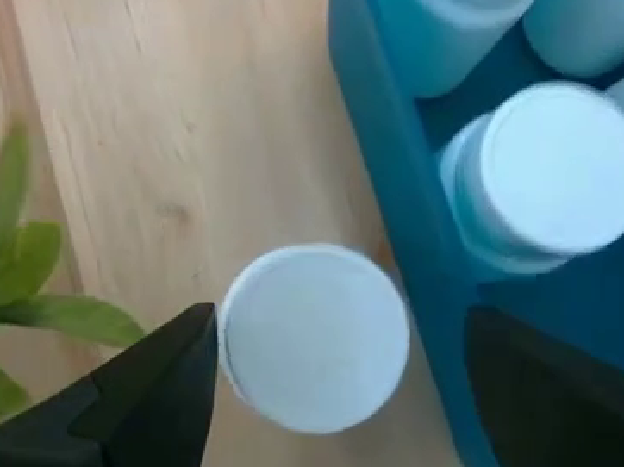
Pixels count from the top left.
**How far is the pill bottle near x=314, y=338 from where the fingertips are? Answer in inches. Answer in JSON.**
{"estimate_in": 0.3}

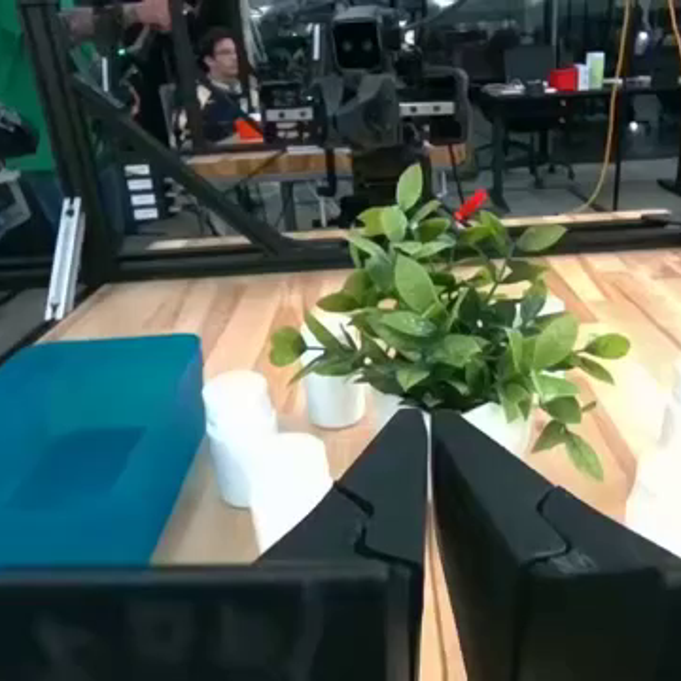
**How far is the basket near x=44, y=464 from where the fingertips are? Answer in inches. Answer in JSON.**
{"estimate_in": 15.2}

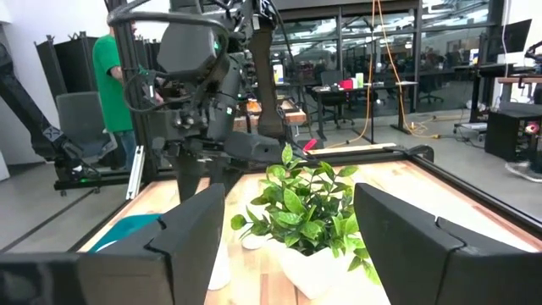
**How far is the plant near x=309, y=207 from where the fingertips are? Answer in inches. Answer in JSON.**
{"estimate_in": 8.2}

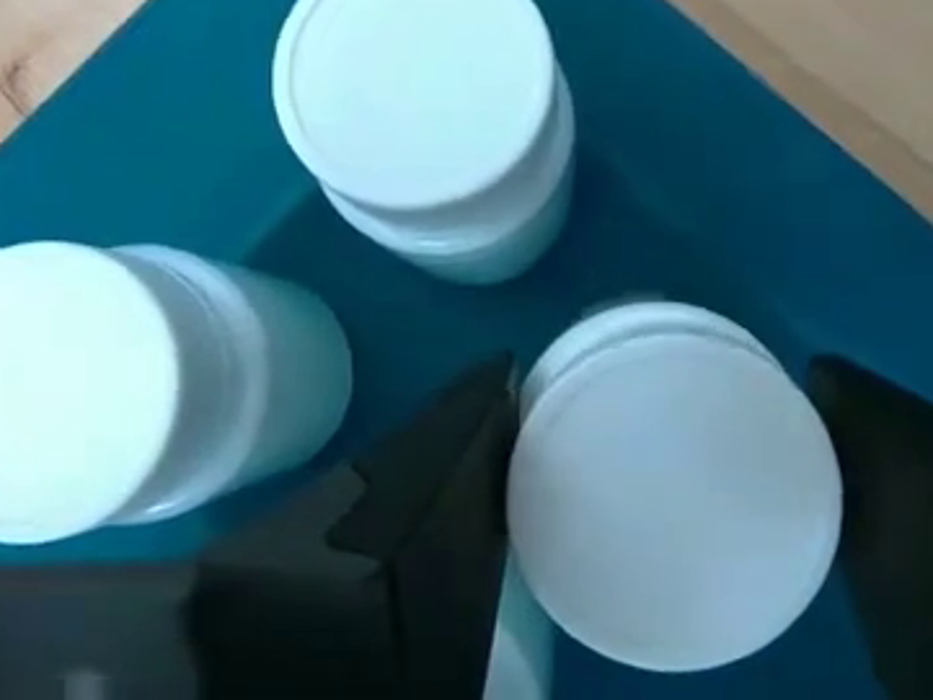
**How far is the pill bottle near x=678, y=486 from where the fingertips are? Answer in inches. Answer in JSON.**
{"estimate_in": 1.0}

